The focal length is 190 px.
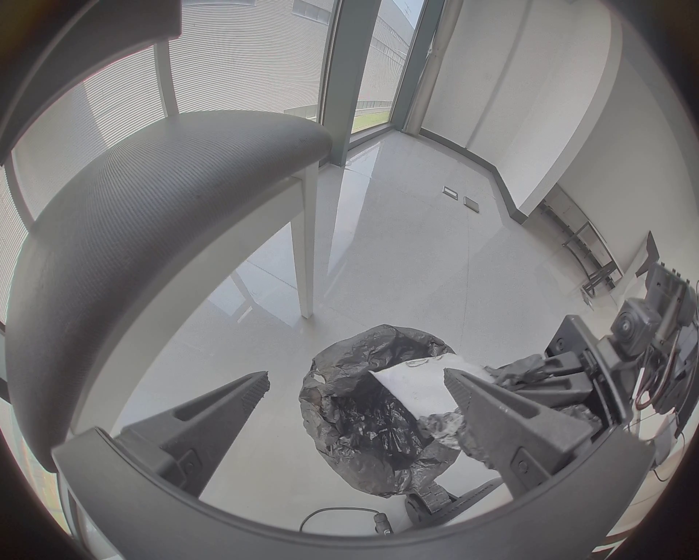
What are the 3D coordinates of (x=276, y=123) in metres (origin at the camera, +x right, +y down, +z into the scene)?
(-0.062, -0.134, 0.124)

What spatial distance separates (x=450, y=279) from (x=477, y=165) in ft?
7.098

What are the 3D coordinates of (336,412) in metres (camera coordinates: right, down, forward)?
(-0.017, 0.167, 0.210)

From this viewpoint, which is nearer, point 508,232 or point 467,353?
point 467,353

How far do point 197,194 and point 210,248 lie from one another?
0.045 metres

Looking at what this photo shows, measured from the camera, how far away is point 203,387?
1.170ft

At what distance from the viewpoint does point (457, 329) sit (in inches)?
22.77

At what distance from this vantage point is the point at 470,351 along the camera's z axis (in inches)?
21.31

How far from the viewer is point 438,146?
1.802m

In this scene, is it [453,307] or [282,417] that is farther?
[453,307]

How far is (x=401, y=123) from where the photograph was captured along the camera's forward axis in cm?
174.8

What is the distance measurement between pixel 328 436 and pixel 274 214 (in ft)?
0.842

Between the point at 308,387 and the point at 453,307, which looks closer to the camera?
the point at 308,387

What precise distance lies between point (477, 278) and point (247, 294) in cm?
88.2

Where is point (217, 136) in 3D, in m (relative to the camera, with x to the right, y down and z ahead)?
(-0.096, -0.105, 0.097)

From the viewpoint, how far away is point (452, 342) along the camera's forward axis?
0.552m

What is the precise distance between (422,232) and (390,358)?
691mm

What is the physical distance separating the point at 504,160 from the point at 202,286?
2849mm

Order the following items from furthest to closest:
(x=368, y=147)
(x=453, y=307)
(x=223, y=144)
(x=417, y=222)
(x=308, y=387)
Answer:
(x=368, y=147), (x=417, y=222), (x=453, y=307), (x=308, y=387), (x=223, y=144)

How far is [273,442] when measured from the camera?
33.2 cm

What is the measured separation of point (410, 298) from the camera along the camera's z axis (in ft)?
2.007

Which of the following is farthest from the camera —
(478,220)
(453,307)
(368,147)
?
(368,147)

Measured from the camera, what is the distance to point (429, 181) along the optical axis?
1.152 m
